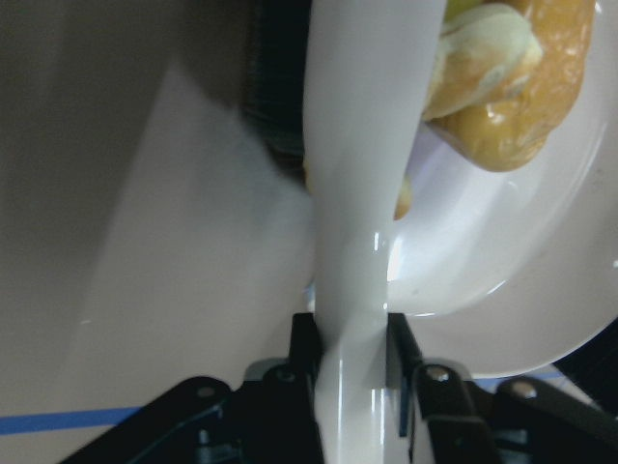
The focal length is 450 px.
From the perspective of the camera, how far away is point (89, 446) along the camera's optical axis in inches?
3.40

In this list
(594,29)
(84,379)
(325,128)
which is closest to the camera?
(325,128)

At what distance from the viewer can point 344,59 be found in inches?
4.66

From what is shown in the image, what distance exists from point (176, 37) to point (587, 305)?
28.1 cm

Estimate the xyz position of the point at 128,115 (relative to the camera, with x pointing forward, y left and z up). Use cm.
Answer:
(15.4, 6.4, 3.9)

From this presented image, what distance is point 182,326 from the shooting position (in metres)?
0.21

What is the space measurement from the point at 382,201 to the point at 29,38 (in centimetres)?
11.2

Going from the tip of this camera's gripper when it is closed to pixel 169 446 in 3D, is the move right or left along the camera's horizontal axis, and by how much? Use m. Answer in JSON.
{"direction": "left", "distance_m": 0.041}

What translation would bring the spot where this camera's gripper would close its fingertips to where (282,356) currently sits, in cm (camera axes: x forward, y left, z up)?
(10.0, 3.1, -3.4)

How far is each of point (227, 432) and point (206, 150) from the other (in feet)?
0.35

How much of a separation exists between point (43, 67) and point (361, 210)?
0.10m

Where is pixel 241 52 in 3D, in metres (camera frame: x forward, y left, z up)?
(0.164, 0.027, 0.065)

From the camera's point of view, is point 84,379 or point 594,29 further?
point 594,29

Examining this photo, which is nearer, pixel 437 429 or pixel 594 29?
pixel 437 429

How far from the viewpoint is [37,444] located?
0.649 ft

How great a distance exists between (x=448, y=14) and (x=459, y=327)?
0.20 m

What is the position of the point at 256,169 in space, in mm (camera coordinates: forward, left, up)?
(191, 25, 26)

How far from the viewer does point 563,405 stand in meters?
0.10

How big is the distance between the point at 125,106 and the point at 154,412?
102 mm

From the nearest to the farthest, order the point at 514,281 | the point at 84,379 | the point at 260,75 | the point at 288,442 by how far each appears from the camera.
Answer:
the point at 288,442, the point at 260,75, the point at 84,379, the point at 514,281

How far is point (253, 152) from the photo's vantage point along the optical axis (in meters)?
0.19

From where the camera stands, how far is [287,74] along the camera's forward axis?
170 mm

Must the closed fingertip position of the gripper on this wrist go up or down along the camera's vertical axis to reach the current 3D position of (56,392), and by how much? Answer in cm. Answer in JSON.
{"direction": "down", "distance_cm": 3.0}

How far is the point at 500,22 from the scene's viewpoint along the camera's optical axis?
5.87 inches

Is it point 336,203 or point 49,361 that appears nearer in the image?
point 336,203

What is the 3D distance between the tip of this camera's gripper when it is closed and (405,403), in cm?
3.8

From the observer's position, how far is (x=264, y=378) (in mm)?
109
